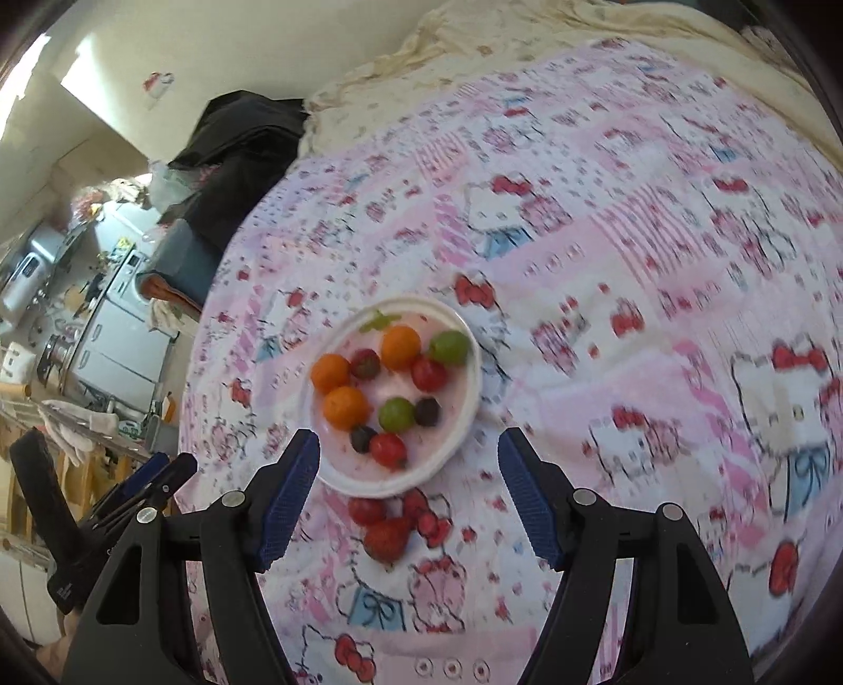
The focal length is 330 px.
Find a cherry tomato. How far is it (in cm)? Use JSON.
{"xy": [388, 448], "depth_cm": 25.9}
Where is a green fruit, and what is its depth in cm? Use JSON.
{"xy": [396, 412], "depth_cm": 27.1}
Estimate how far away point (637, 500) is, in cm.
14.9
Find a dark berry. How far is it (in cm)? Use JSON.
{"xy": [425, 410], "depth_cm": 26.8}
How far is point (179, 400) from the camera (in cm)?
172.3
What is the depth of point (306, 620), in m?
0.194
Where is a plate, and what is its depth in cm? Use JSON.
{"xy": [355, 474], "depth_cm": 27.4}
